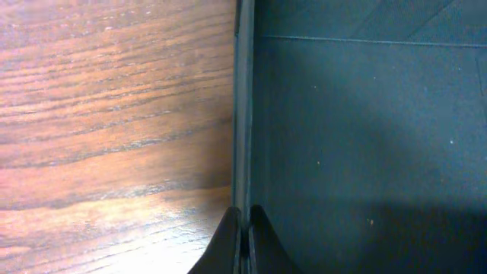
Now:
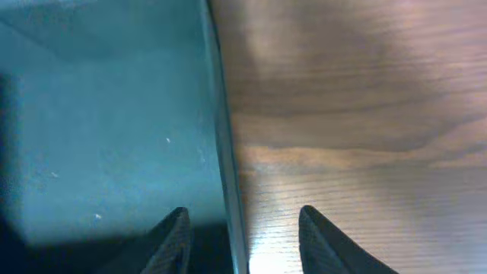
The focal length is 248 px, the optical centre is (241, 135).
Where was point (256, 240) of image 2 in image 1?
out of view
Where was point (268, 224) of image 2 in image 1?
out of view
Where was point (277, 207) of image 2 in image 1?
out of view
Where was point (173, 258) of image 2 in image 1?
on the gripper
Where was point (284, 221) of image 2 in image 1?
out of view
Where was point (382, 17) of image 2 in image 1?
[186, 22]
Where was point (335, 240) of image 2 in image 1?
on the gripper
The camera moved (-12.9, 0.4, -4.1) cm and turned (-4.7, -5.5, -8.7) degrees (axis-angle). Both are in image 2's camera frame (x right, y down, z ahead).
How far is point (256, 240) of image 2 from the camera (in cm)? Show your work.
Same point in image 1: out of view, so can't triangulate
Depth ≈ 19.2 cm
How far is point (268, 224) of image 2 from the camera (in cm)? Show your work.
Same point in image 1: out of view, so can't triangulate
Depth ≈ 19.4 cm
